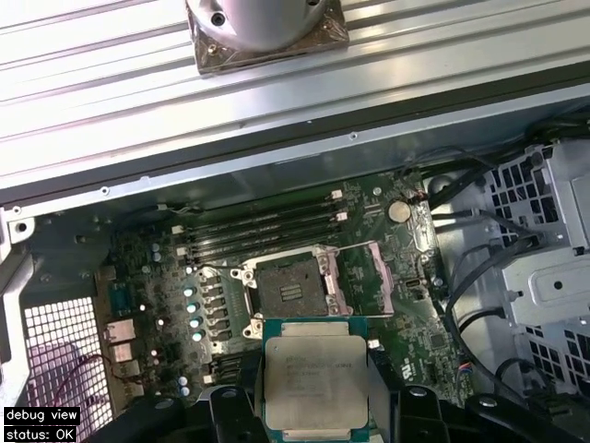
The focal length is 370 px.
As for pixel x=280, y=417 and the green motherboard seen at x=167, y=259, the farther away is the green motherboard seen at x=167, y=259.
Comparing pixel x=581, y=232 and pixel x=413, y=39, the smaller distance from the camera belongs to pixel x=581, y=232.
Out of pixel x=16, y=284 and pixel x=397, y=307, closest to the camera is pixel x=16, y=284.
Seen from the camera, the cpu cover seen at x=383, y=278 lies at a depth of 0.33 m.
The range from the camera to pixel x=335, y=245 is 0.34 m.
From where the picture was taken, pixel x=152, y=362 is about 0.33 m away.
